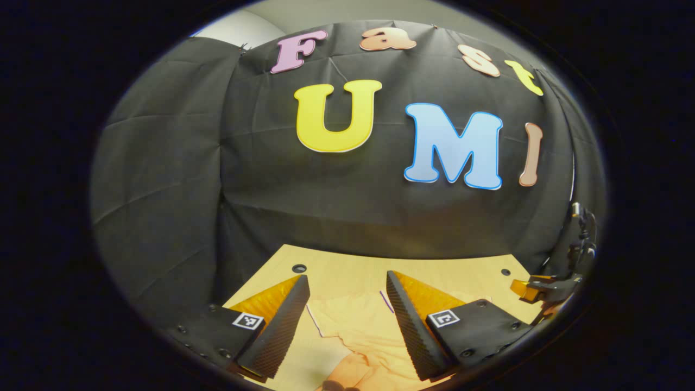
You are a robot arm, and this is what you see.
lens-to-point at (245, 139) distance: 74.5 cm.
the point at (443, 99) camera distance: 49.5 cm.
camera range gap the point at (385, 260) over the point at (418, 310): 60.2 cm.
